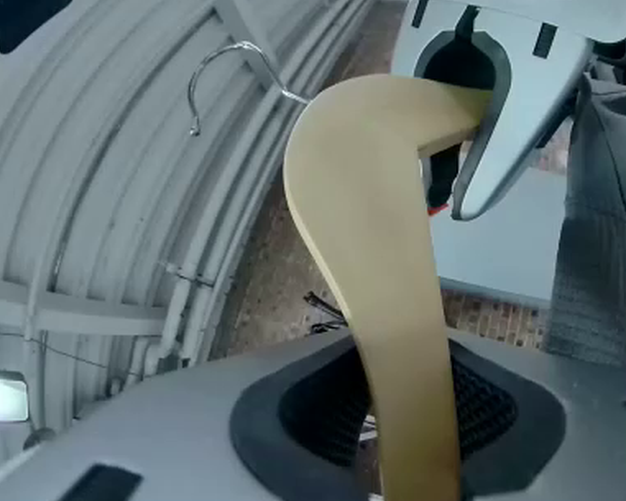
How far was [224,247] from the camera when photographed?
162.5cm

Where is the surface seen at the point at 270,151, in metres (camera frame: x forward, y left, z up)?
(1.738, 0.330, 0.693)

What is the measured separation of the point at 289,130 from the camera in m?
1.804

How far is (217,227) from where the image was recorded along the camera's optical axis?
1.615 metres

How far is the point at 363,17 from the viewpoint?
2052 mm

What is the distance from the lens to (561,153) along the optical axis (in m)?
1.115

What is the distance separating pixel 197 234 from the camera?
1452 mm

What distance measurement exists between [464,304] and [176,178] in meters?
1.987

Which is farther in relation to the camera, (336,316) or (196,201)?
(196,201)

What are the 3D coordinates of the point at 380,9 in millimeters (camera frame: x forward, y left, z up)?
(2057, -608, 2887)

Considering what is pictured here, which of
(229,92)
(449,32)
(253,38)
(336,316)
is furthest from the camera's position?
(229,92)

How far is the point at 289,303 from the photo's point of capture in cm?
165.1

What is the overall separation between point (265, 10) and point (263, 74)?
0.580 metres

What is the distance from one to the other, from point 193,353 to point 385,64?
272.3 centimetres

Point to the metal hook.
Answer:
(243, 45)

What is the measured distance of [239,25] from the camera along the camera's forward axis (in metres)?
1.342

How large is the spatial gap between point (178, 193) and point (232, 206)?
42.7 cm

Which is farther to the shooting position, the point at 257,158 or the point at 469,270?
the point at 257,158
